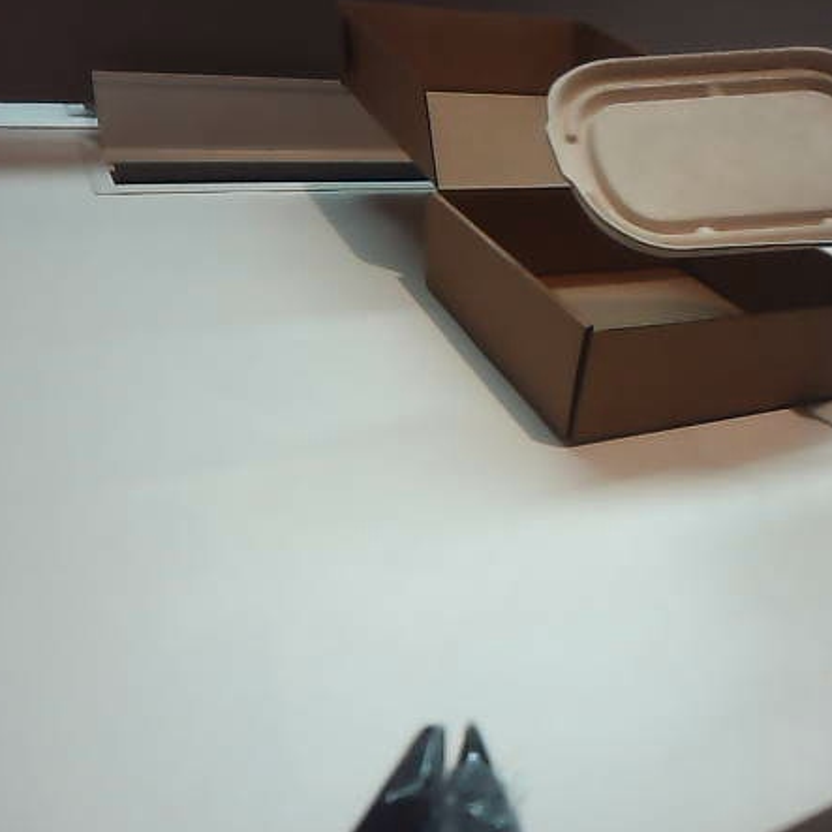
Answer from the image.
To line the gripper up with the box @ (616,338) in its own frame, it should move 4.4 cm to the right and 7.6 cm down.
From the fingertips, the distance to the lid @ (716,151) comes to 40.3 cm.
